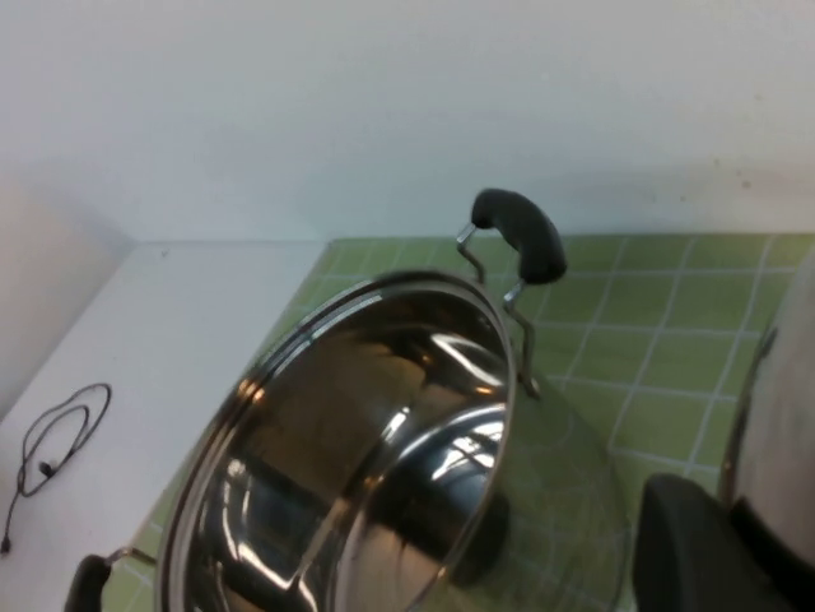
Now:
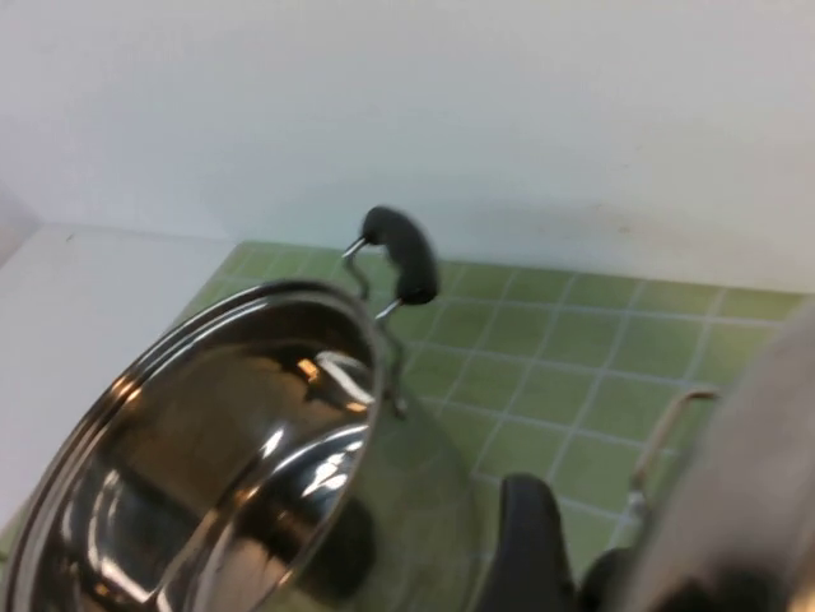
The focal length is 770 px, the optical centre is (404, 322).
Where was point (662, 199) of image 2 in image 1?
[791, 145]
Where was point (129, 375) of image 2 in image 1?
[252, 377]
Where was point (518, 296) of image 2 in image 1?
[633, 264]
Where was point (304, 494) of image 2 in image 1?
[433, 478]
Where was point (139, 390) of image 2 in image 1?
[263, 390]
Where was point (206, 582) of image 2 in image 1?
[344, 573]
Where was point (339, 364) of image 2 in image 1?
[457, 347]
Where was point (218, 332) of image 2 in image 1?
[335, 327]
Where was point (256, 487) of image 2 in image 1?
[383, 474]
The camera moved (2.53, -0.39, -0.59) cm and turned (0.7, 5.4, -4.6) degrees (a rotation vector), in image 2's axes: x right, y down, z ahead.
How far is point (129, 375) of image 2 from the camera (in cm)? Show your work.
Same point in image 1: (252, 377)
Lens distortion: small
With the camera's turn undone = (252, 377) rotated by (-0.7, -5.4, 4.6) degrees = (170, 372)
Disparity in x = 170 - 129 = 41 px
Pixels from centre = 170 - 404 = -234 px
Depth = (focal length × move right - pixels from centre × move ahead) / disparity = (770 × 2.53 - (-234) × (-0.59)) / 41 = (1948.1 - 138.06) / 41 = 1810.04 / 41 = 44.1 cm
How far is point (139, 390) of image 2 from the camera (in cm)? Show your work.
Same point in image 1: (263, 390)
Lens distortion: small
With the camera's turn undone = (263, 390) rotated by (-0.7, -5.4, 4.6) degrees = (181, 386)
Disparity in x = 181 - 139 = 42 px
Pixels from centre = 181 - 404 = -223 px
Depth = (focal length × move right - pixels from centre × move ahead) / disparity = (770 × 2.53 - (-223) × (-0.59)) / 42 = (1948.1 - 131.57) / 42 = 1816.53 / 42 = 43.3 cm
